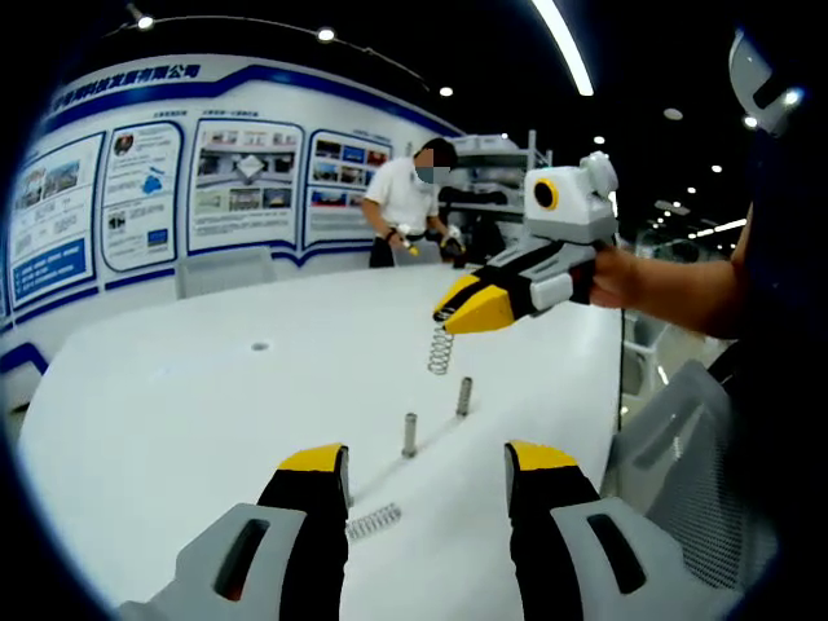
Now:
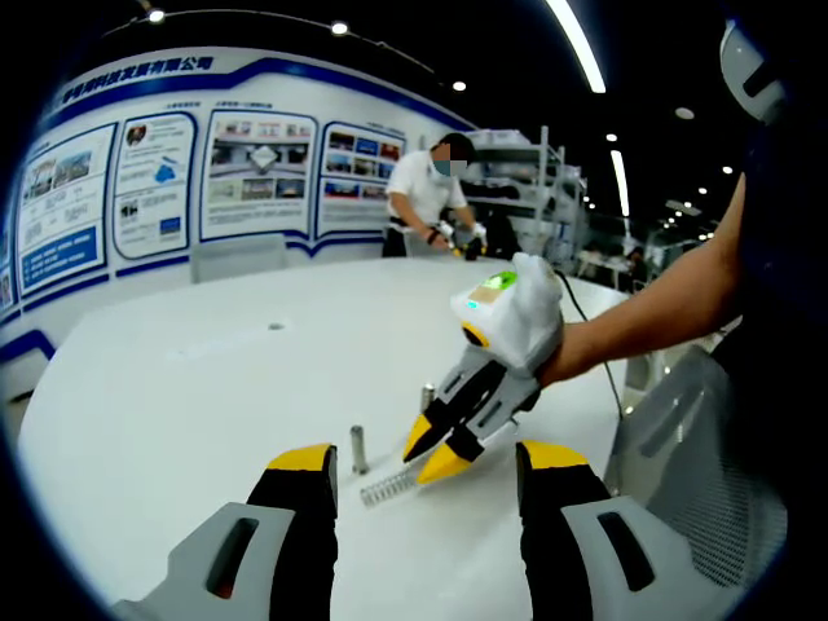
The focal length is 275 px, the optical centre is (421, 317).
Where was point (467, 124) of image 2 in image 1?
[454, 130]
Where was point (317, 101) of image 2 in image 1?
[303, 109]
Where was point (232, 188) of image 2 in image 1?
[219, 198]
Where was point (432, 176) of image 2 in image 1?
[416, 183]
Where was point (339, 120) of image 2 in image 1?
[326, 128]
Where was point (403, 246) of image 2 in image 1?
[390, 255]
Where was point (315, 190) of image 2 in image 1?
[301, 199]
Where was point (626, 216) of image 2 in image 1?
[616, 218]
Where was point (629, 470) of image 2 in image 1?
[625, 483]
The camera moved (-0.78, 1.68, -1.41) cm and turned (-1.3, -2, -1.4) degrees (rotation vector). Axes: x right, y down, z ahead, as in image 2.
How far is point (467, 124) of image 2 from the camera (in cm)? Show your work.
Match in image 1: (454, 130)
Lens distortion: too large to triangulate
Depth: about 313.8 cm
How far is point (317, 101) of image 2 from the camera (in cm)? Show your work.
Match in image 1: (303, 109)
Lens distortion: too large to triangulate
Depth: about 171.4 cm
